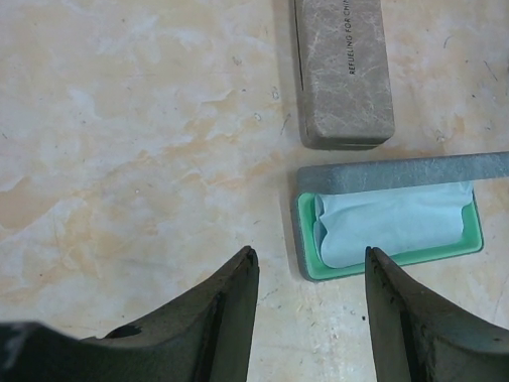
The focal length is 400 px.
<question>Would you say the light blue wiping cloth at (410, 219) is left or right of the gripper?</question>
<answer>Right.</answer>
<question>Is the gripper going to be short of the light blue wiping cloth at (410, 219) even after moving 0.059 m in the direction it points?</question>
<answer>Yes.</answer>
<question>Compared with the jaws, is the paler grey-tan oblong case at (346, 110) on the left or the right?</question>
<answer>Right, as far as I can tell.</answer>
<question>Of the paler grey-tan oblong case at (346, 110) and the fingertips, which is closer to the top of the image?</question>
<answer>The paler grey-tan oblong case at (346, 110) is closer to the top edge than the fingertips.</answer>
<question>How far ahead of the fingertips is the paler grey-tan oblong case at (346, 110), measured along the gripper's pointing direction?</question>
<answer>Looks like 6.2 in.</answer>
